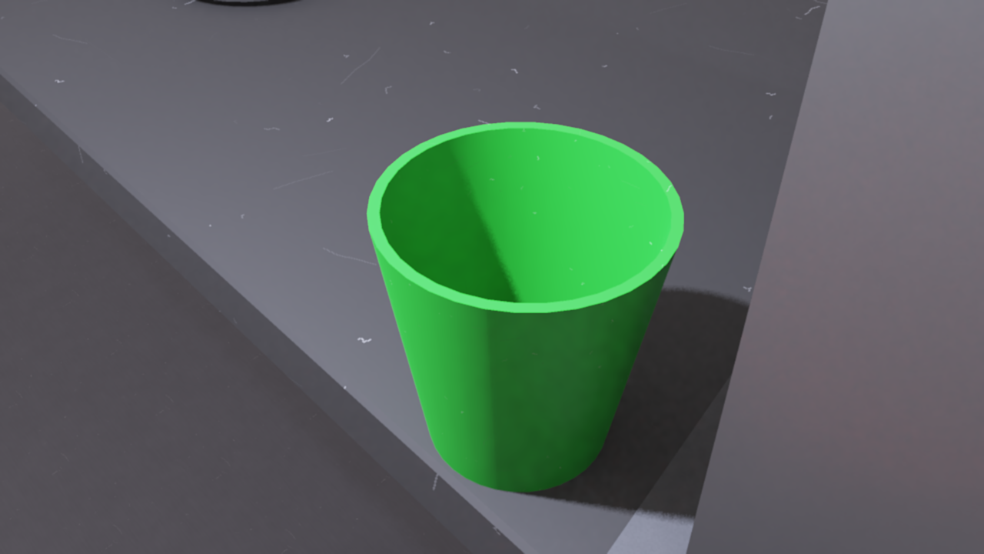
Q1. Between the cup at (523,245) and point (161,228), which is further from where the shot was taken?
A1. point (161,228)

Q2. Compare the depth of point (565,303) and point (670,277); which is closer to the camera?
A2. point (565,303)

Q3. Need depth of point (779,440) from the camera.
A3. 20.1cm

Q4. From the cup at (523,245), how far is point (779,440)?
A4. 10.8cm

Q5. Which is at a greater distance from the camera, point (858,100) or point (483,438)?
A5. point (483,438)

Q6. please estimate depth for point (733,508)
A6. 22.3cm

